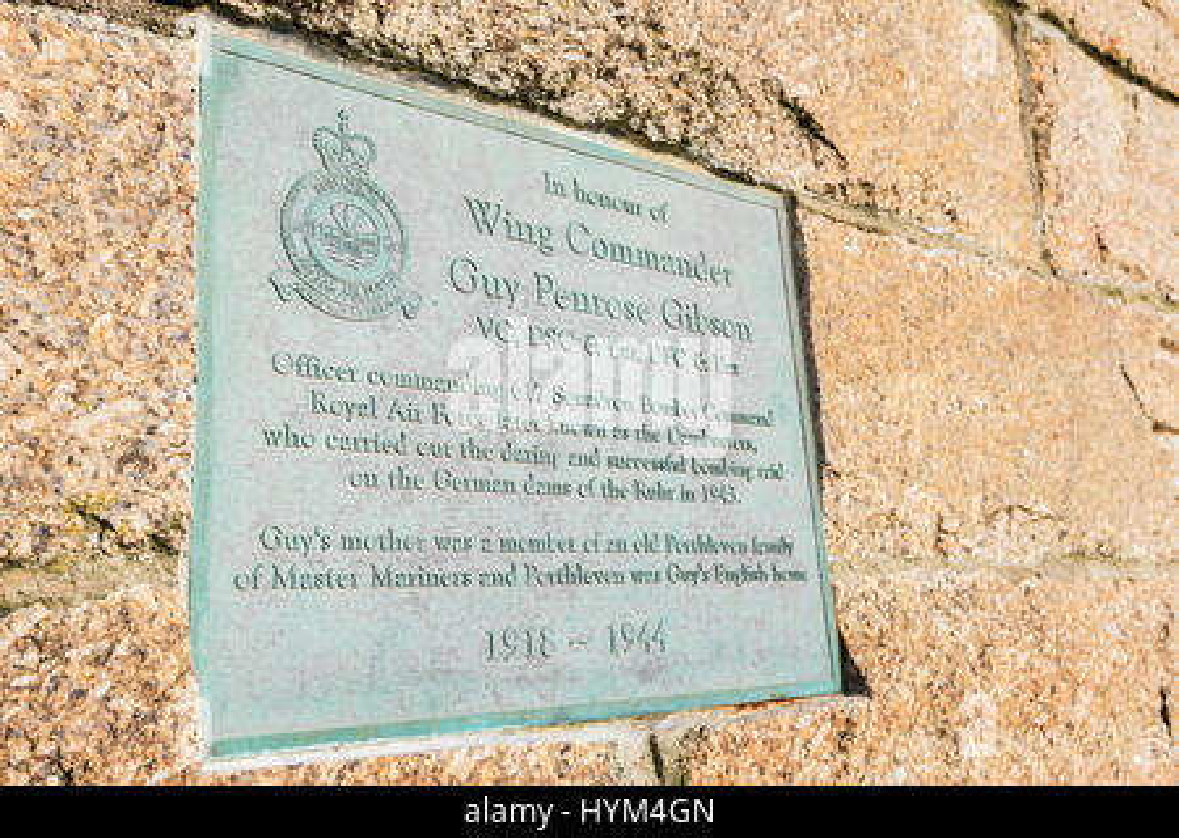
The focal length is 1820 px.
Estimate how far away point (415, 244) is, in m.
0.986
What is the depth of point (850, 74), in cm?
122.3
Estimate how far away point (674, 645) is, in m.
1.042
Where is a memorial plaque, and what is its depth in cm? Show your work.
Position in the image: (486, 422)
Edges: (203, 72), (711, 700)
Apparent size = sqrt((711 - 203)^2 + (700 - 72)^2) = 808 px
True size ≈ 44.0 cm
Distance = focal length * true size / apparent size = 1820 * 44.0 / 808 = 99.1 cm
